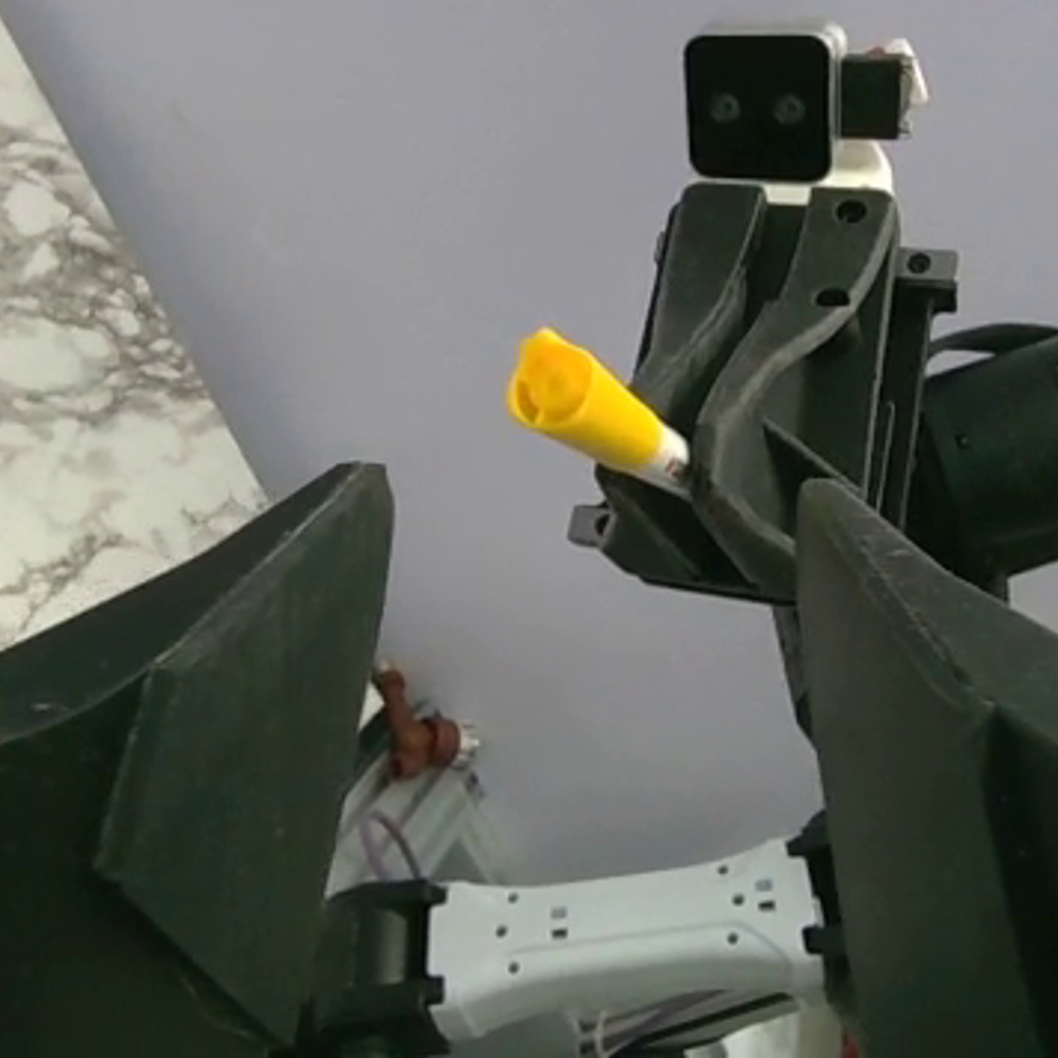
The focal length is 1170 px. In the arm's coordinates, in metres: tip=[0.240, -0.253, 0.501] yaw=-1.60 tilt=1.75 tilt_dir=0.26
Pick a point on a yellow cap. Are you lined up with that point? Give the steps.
Yellow cap: at (586, 405)
Spot straight below the gripper: left of the image
Offset right in the image ~ -0.009 m, after correcting for the viewing angle (in raw pixels, the point is right of the landing spot)
Offset up in the image ~ 0.005 m
Image right, in the arm's axes = (cos(yaw), sin(yaw)) = (cos(-1.60), sin(-1.60)) = (-0.029, -1.000)
Image up, in the arm's axes = (-sin(yaw), cos(yaw)) = (1.000, -0.029)
Move = offset right * image right + offset up * image up = -0.009 * (-0.029, -1.000) + 0.005 * (1.000, -0.029) = (0.005, 0.009) m
New position = tip + move = (0.240, -0.253) + (0.005, 0.009) = (0.245, -0.244) m
Length of the move = sqrt(0.005**2 + 0.009**2) = 0.010 m
Lined up (within 0.02 m)? 0.010 < 0.02, so yes
